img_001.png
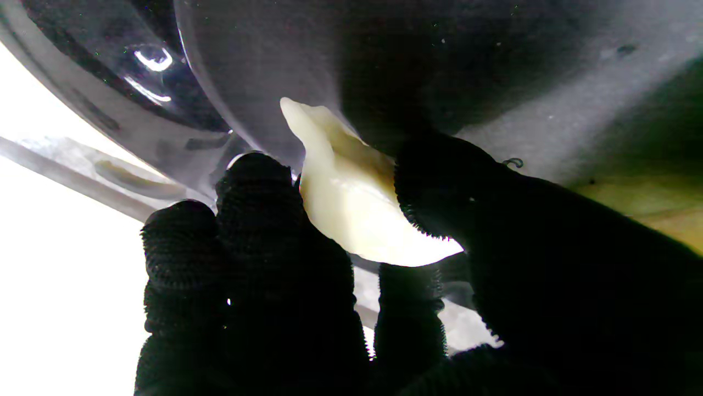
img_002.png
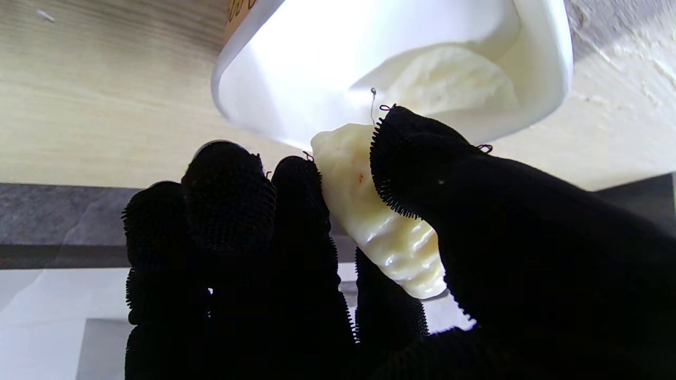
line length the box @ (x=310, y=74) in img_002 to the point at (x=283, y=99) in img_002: 24 mm
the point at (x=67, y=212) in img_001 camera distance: 370 mm
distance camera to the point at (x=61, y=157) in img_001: 386 mm
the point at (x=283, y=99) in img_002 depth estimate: 165 mm
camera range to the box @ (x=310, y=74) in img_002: 173 mm
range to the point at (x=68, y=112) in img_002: 192 mm
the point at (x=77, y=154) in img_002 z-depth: 247 mm
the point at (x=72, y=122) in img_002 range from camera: 202 mm
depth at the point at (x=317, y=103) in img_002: 186 mm
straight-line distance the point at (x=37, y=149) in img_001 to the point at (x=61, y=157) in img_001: 30 mm
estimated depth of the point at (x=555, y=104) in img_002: 148 mm
